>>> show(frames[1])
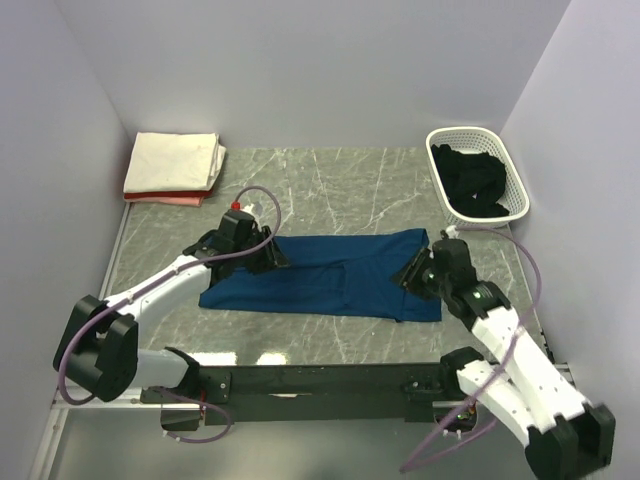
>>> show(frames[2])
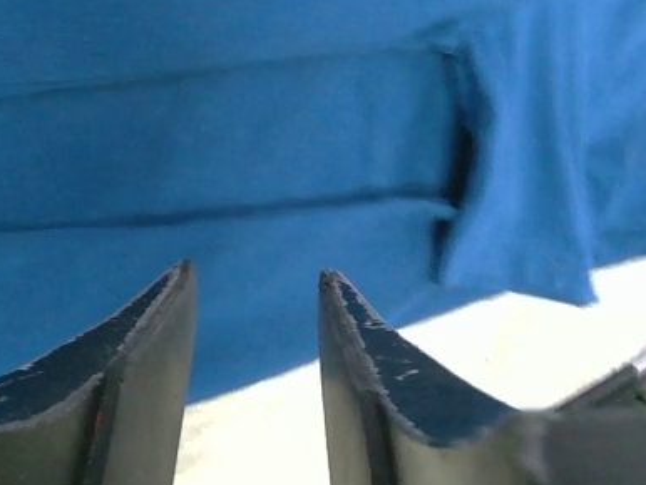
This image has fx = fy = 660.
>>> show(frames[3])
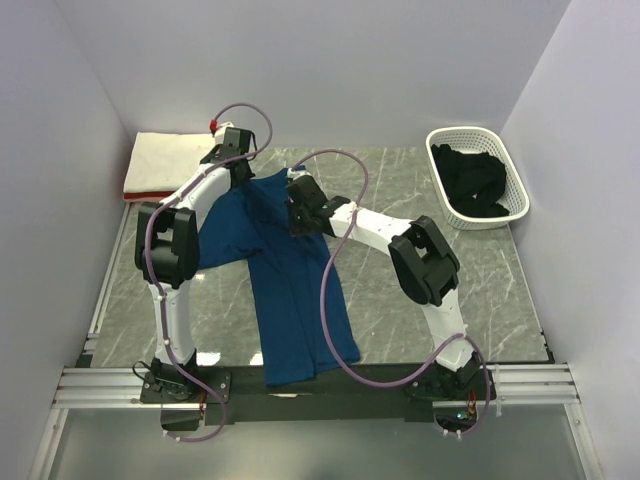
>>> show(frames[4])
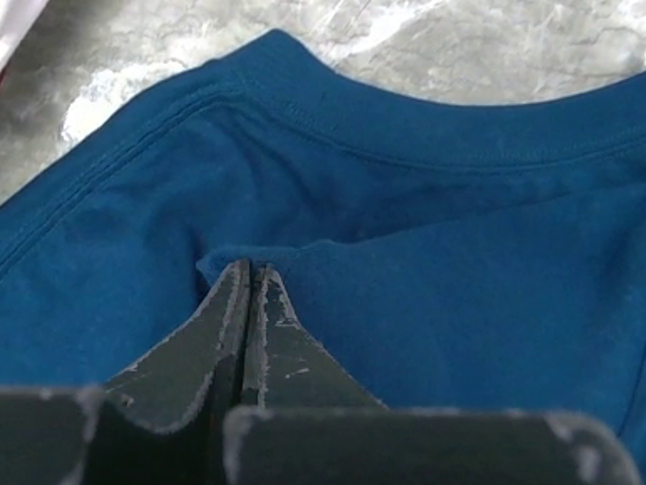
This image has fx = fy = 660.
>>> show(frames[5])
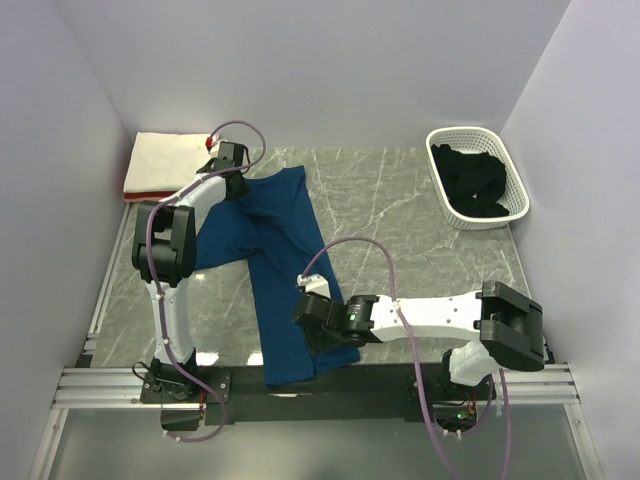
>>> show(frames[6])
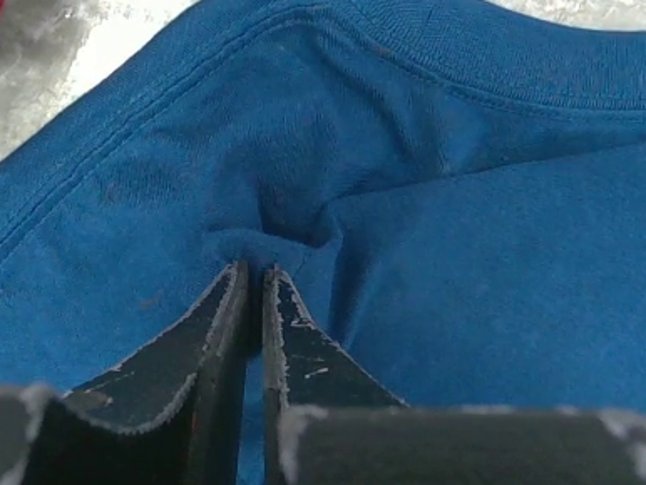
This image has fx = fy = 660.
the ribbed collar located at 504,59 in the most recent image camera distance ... 18.0 cm.
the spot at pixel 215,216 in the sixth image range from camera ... 16.9 cm.
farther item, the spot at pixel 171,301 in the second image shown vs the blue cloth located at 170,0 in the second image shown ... The blue cloth located at 170,0 in the second image shown.
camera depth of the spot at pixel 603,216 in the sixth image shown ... 19.4 cm.
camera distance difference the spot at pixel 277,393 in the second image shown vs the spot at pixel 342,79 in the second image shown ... 4.3 cm.
